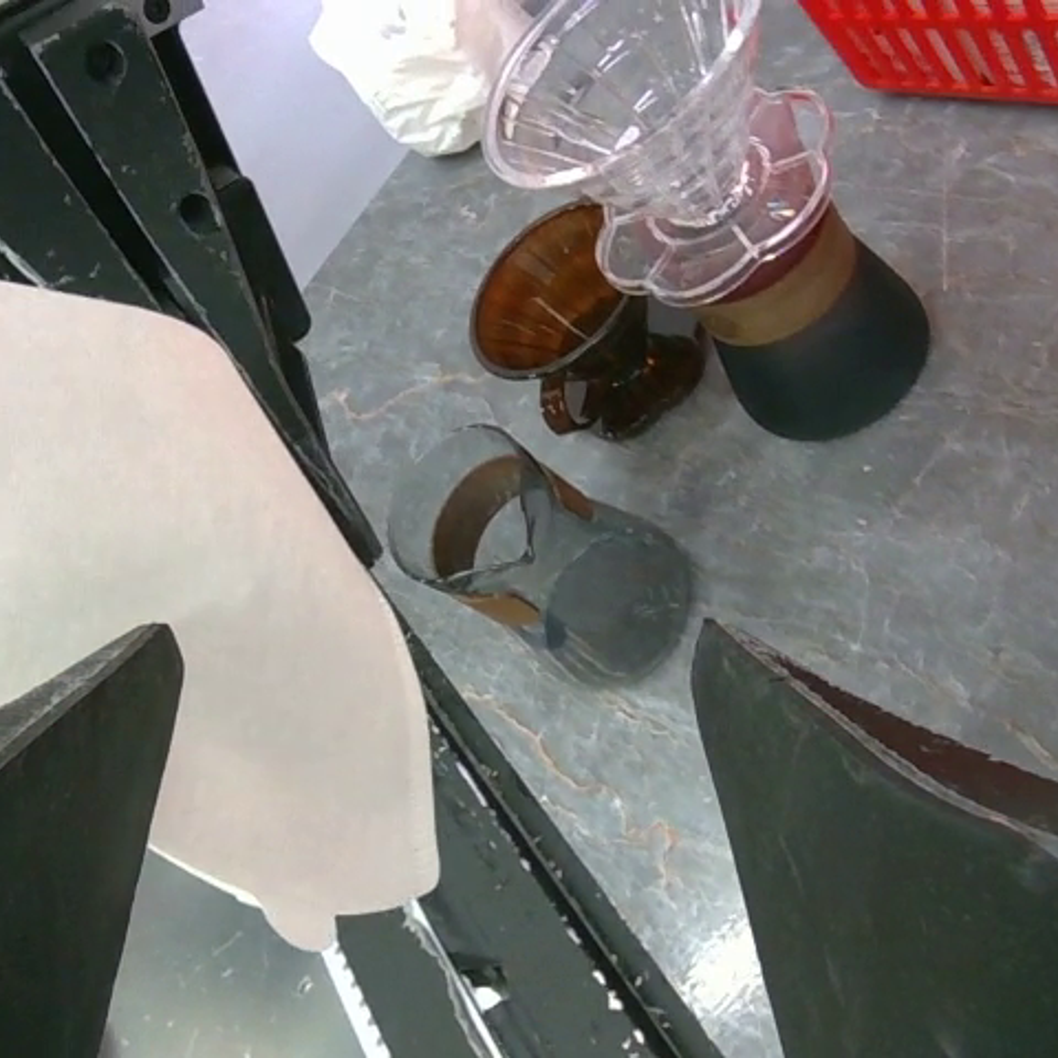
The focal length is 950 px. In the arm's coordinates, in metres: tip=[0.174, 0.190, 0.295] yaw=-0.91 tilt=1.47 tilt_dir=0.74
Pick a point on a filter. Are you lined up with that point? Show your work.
Filter: at (155, 552)
Where the gripper would land if it went straight down: (931, 903)
Error right in the image ≈ -0.031 m
Error up in the image ≈ 0.014 m
Image right, in the arm's axes = (cos(yaw), sin(yaw)) = (cos(-0.91), sin(-0.91)) = (0.614, -0.790)
Image up, in the arm's axes = (-sin(yaw), cos(yaw)) = (0.790, 0.614)
Move = error right × image right + error up × image up = -0.031 × (0.614, -0.790) + 0.014 × (0.790, 0.614) = (-0.008, 0.033) m
New position = tip + move = (0.174, 0.190) + (-0.008, 0.033) = (0.166, 0.223) m
Distance to move = √((-0.008)² + 0.033²) = 0.034 m
Lined up (within 0.02 m)? 0.034 ≥ 0.02, so no
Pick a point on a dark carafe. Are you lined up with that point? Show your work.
Dark carafe: at (827, 342)
Where the gripper would land if it went straight down: (931, 903)
Error right in the image ≈ 0.030 m, after correcting for the viewing angle (in raw pixels, the point is left of the landing spot)
Error up in the image ≈ 0.210 m
Image right, in the arm's axes = (cos(yaw), sin(yaw)) = (cos(-0.91), sin(-0.91)) = (0.614, -0.790)
Image up, in the arm's axes = (-sin(yaw), cos(yaw)) = (0.790, 0.614)
Move = error right × image right + error up × image up = 0.030 × (0.614, -0.790) + 0.210 × (0.790, 0.614) = (0.184, 0.105) m
New position = tip + move = (0.174, 0.190) + (0.184, 0.105) = (0.358, 0.295) m
Distance to move = √(0.184² + 0.105²) = 0.212 m
Lined up (within 0.02 m)? 0.212 ≥ 0.02, so no
